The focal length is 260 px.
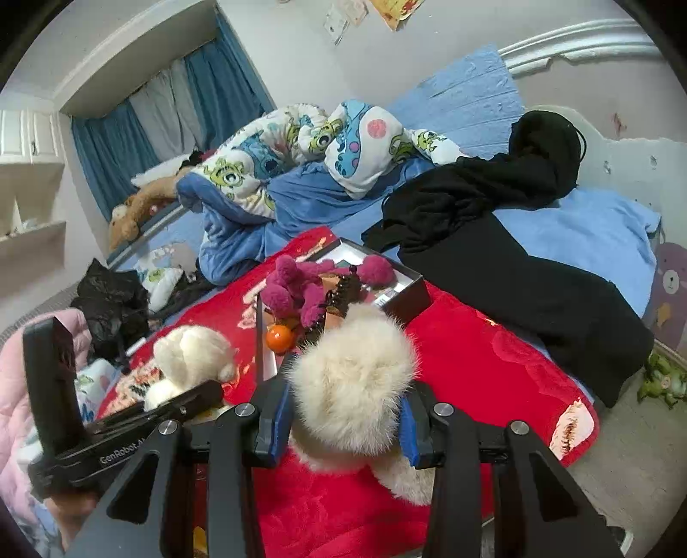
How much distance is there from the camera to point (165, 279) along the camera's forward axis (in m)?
1.283

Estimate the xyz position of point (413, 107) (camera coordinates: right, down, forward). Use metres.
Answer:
(0.309, -0.797, 0.915)

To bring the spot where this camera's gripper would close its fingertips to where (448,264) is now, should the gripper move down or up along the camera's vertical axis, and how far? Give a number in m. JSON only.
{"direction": "up", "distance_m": 0.073}

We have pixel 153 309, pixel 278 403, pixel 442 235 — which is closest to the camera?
pixel 278 403

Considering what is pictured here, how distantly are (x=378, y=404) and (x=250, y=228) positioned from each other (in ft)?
3.570

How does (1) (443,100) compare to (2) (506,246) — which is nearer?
(2) (506,246)

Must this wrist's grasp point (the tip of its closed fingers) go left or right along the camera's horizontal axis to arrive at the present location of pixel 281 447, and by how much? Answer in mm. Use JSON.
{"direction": "left", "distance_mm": 20}

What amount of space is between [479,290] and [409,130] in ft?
3.221

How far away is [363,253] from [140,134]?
7.943 ft

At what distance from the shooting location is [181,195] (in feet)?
3.169

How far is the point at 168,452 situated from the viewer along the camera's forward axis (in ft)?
0.172

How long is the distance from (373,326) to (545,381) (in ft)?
0.529

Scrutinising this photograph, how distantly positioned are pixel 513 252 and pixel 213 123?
2256 millimetres

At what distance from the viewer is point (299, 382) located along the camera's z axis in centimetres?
9.6

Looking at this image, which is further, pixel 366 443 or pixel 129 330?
pixel 129 330

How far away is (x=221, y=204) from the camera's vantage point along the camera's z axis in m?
0.930

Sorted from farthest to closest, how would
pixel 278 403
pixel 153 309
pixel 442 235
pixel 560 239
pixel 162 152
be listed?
pixel 162 152 > pixel 153 309 > pixel 442 235 > pixel 560 239 > pixel 278 403

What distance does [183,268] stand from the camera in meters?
1.412

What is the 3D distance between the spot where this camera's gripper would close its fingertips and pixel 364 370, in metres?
0.045

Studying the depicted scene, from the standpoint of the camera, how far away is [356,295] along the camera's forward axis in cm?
33.2

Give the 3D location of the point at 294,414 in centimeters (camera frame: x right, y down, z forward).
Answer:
(-1.9, 4.9, 9.6)

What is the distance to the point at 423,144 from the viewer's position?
0.866 metres

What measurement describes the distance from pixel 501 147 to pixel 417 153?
370mm

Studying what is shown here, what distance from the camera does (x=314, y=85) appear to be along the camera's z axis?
1.215m

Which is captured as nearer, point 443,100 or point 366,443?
point 366,443

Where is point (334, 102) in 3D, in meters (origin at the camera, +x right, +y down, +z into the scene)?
(-0.046, -1.121, 1.282)

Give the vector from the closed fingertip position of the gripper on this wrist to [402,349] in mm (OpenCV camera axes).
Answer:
(21, -15, -36)
